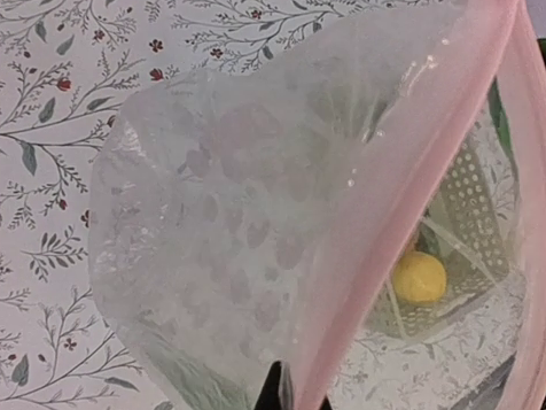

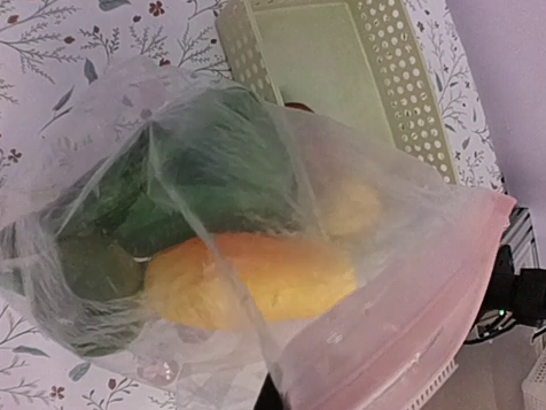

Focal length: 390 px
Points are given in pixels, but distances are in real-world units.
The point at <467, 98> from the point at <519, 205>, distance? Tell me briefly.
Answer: roughly 0.284 m
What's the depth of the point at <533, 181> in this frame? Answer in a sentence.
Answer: The depth is 0.643 m.
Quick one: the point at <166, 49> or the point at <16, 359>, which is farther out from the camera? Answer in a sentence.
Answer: It's the point at <166, 49>.
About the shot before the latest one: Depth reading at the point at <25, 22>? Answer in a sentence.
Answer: I'd estimate 0.361 m.
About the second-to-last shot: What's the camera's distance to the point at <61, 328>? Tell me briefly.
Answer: 0.326 m, roughly.
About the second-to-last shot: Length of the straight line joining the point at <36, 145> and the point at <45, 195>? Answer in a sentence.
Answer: I'd say 0.054 m.
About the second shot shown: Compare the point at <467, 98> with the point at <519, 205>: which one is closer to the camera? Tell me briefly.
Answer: The point at <467, 98>, by the look of it.
